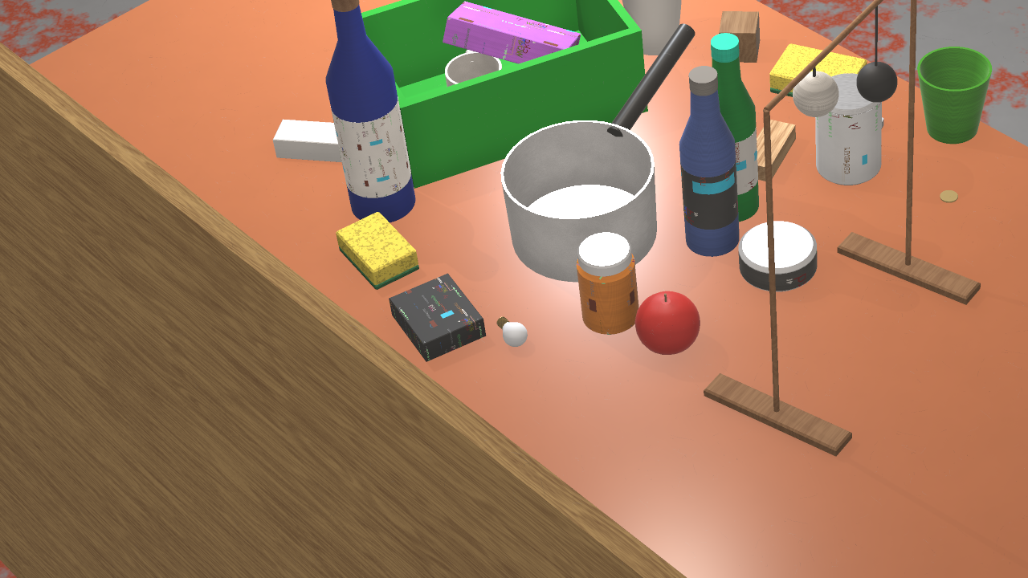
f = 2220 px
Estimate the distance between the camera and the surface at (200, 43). roughly 9.4 feet
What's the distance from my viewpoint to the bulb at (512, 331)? roughly 7.8 feet
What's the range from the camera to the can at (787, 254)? roughly 7.9 feet
